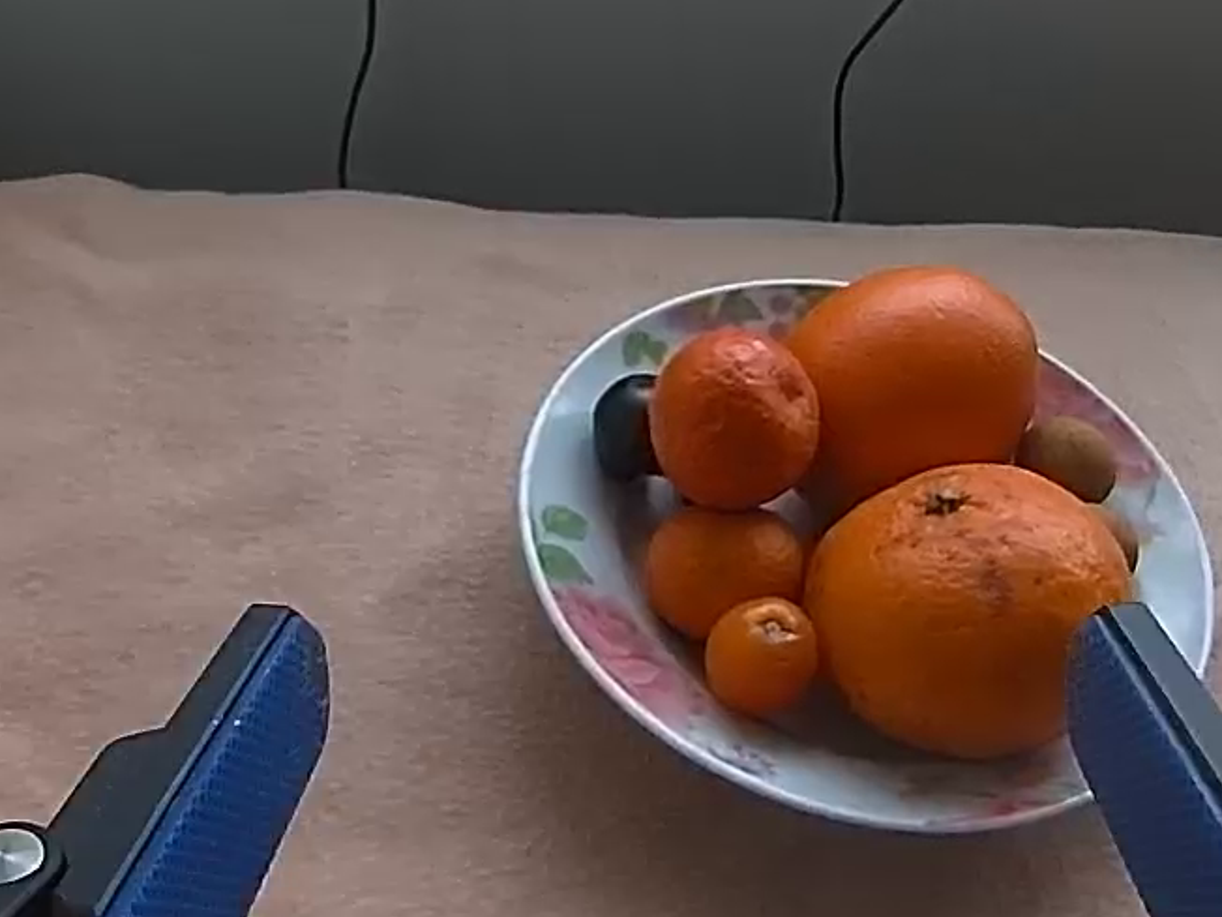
Measured across, the tiny mandarin at <760, 655> comes to 25 mm.
The camera sees the tiny mandarin at <760, 655> at a depth of 233 mm.
